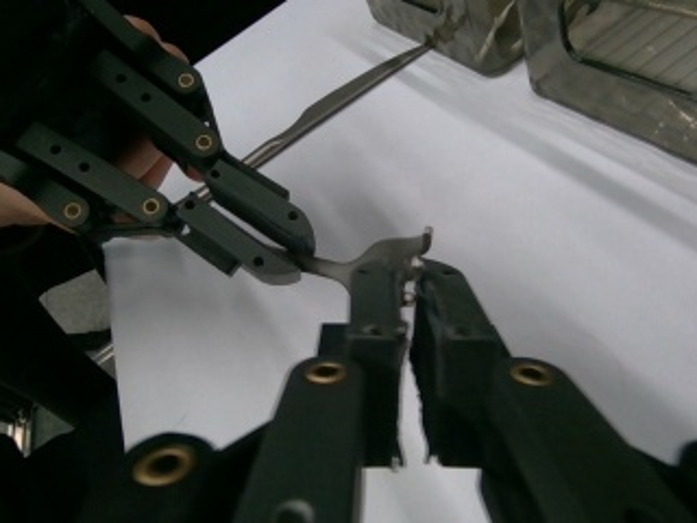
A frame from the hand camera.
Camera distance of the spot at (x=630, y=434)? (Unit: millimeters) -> Close to 139 mm.
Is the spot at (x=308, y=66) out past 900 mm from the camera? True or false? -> False.
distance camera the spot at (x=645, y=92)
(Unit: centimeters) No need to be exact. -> The camera is 18 cm from the spot at (x=645, y=92).
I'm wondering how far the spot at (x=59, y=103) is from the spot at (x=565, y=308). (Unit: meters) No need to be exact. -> Around 0.18 m, point to point.
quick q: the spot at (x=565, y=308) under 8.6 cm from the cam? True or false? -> False.
